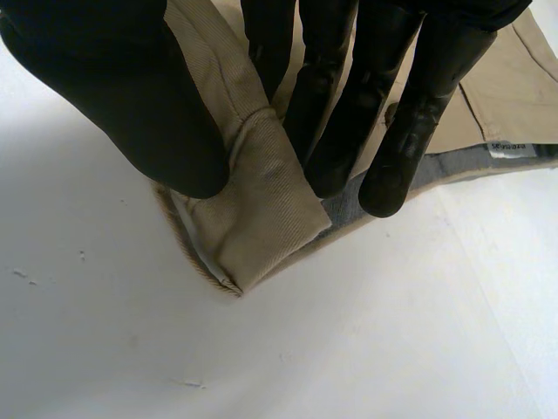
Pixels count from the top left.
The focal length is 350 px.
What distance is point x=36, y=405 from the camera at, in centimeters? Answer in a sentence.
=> The distance between the lens and point x=36, y=405 is 10.4 centimeters.
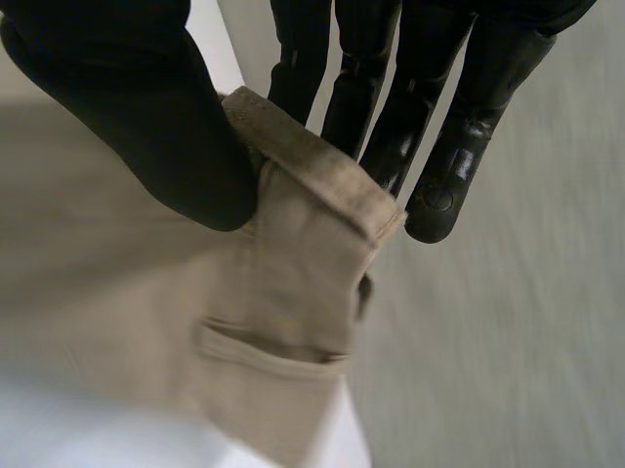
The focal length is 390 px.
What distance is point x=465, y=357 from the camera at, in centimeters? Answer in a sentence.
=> The distance between the lens and point x=465, y=357 is 54.8 centimeters.
